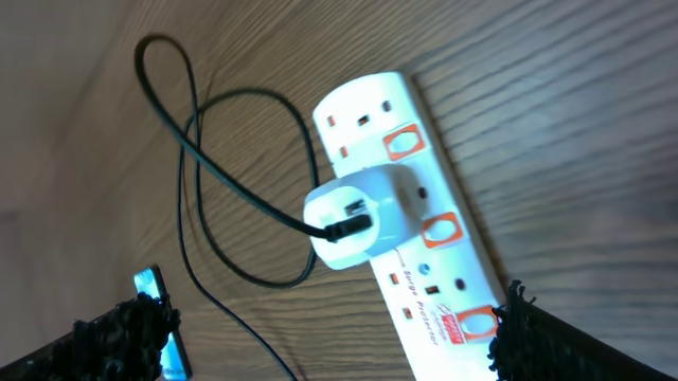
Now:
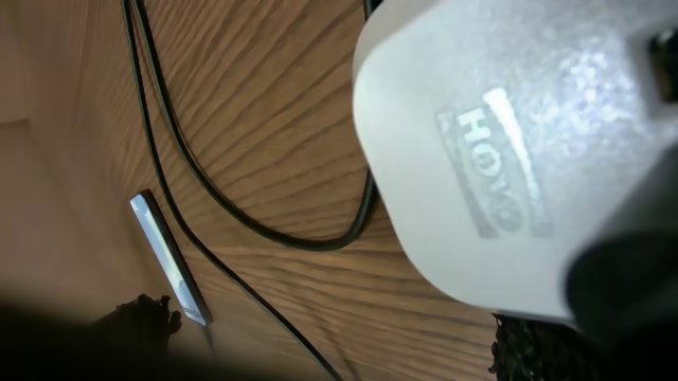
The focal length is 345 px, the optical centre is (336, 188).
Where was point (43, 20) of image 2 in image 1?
[96, 143]
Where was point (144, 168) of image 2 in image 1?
[157, 249]
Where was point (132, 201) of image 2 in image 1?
[137, 275]
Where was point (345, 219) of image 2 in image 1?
[301, 268]
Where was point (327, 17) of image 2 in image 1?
[297, 176]
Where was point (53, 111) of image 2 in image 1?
[64, 204]
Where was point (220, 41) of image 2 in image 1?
[242, 177]
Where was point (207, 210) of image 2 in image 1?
[210, 275]
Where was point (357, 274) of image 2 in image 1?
[306, 300]
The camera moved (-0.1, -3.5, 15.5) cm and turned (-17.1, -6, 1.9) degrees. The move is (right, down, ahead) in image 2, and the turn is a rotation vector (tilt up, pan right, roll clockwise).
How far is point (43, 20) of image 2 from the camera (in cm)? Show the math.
In image 1: (96, 143)
Lens distortion: small
With the camera's turn undone = (96, 143) rotated by (17.1, 6, -1.9) degrees = (126, 45)
Shift in x = 126 - 43 = 83 px
Pixels from centre = 126 - 336 = -210 px
Depth = (focal length * move right - pixels from centre * move ahead) / shift = (345 * (-0.1) - (-210) * 15.5) / 83 = (-34.5 - (-3255)) / 83 = 3220.5 / 83 = 38.8 cm
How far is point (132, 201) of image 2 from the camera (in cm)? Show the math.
In image 1: (137, 275)
Lens distortion: small
With the camera's turn undone = (137, 275) rotated by (17.1, 6, -1.9) degrees = (189, 174)
Shift in x = 189 - 132 = 57 px
Pixels from centre = 189 - 336 = -147 px
Depth = (focal length * move right - pixels from centre * move ahead) / shift = (345 * (-0.1) - (-147) * 15.5) / 57 = (-34.5 - (-2278.5)) / 57 = 2244 / 57 = 39.4 cm
